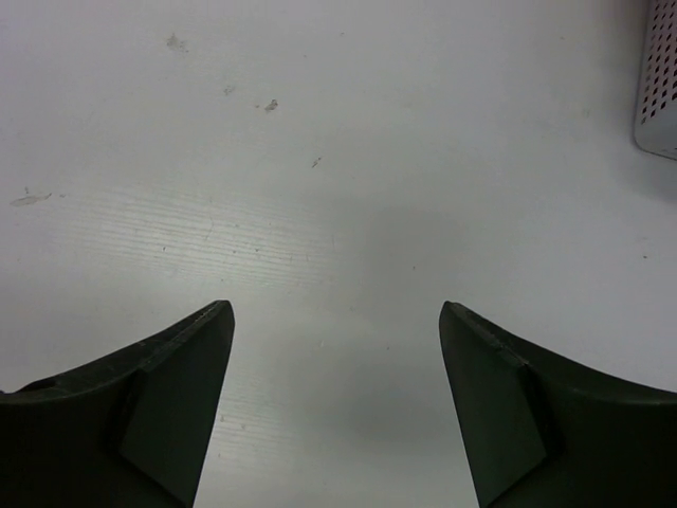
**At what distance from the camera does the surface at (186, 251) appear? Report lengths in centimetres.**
32.0 centimetres

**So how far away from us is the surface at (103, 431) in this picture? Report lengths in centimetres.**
6.9 centimetres

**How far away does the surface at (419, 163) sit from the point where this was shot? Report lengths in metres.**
0.349 metres

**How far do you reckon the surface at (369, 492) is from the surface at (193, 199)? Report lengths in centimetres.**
26.3 centimetres

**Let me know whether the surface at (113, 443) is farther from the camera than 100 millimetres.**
No

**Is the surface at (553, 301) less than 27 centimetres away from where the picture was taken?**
No

